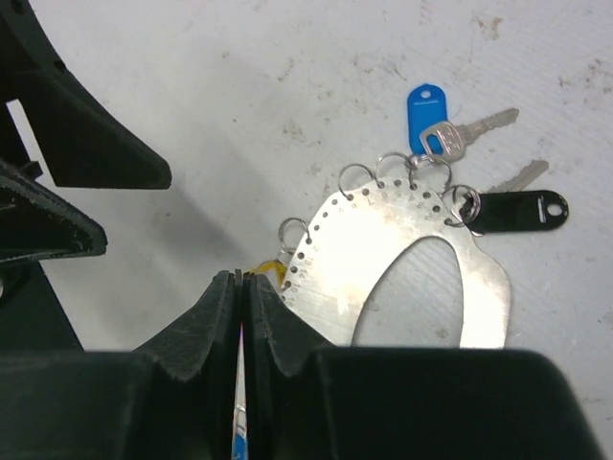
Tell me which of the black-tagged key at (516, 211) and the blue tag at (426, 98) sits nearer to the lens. The black-tagged key
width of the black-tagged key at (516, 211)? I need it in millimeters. Approx. 21 millimeters
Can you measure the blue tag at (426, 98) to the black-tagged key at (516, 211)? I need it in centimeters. Approx. 8.7 centimeters
